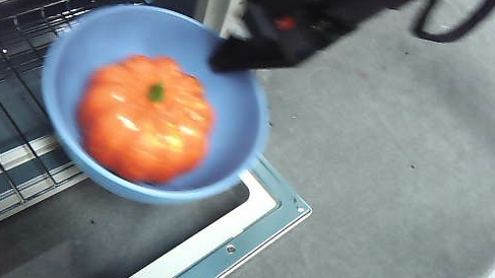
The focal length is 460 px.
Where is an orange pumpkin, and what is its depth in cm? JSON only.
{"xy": [146, 116], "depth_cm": 29.7}
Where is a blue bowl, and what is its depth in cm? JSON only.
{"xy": [115, 32], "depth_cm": 32.4}
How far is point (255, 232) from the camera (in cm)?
38.0
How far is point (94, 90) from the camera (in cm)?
29.9
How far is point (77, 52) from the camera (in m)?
0.304
